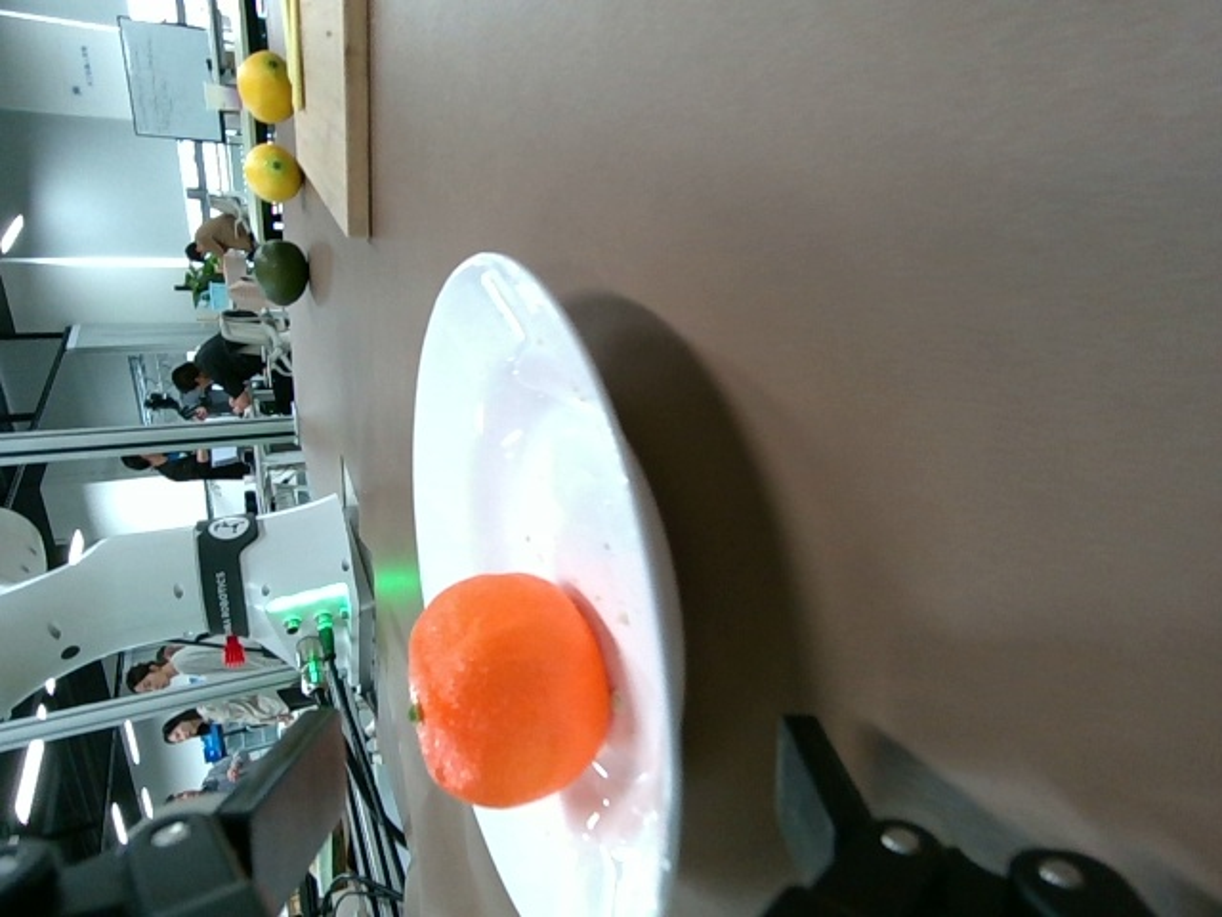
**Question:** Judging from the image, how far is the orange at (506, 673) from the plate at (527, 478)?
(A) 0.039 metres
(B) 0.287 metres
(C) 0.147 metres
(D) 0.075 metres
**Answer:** D

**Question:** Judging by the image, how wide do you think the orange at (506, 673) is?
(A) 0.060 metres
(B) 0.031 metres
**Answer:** A

